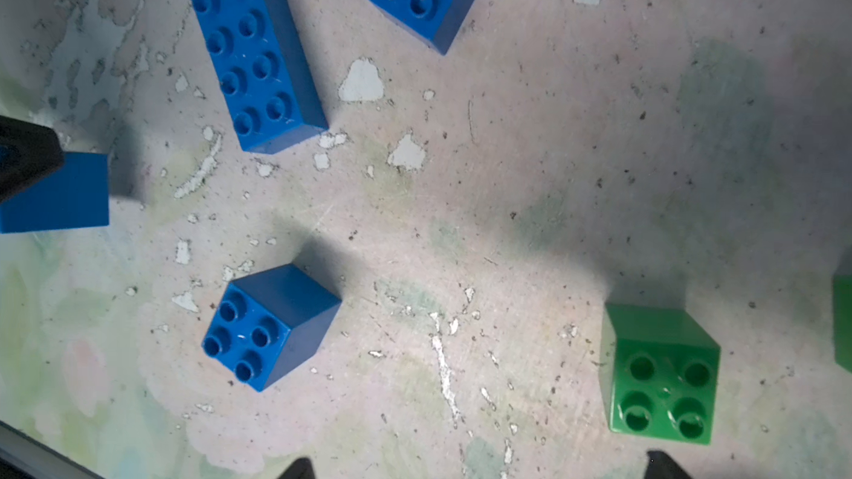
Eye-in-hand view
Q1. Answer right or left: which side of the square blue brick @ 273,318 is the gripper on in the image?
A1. right

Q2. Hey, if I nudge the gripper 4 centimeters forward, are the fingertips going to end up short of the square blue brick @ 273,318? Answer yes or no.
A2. yes

